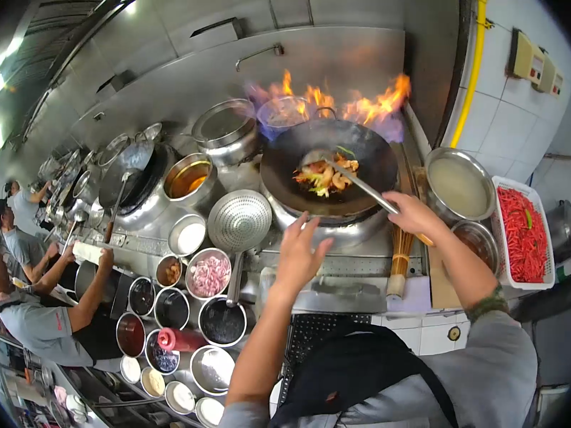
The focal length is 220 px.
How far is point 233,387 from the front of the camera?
0.911 ft

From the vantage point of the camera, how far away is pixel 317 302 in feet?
1.989

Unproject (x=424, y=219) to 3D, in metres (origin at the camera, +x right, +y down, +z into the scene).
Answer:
(0.278, 0.010, 0.376)

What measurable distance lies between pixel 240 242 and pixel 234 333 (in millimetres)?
320

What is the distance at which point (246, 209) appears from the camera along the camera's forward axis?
82.2cm

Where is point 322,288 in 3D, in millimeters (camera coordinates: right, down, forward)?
(111, 223, 627)

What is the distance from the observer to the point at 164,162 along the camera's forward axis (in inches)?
39.27

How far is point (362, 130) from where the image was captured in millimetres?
748

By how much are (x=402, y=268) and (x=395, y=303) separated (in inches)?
4.13

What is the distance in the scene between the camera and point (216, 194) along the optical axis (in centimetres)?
82.3

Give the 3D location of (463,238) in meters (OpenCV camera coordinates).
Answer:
(0.531, 0.070, 0.493)

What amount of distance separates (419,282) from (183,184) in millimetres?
941

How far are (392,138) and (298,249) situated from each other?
57.7cm

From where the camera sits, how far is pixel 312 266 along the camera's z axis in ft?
1.303

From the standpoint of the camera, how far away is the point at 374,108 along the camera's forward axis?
2.398 feet

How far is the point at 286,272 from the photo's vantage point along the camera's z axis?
0.380 meters
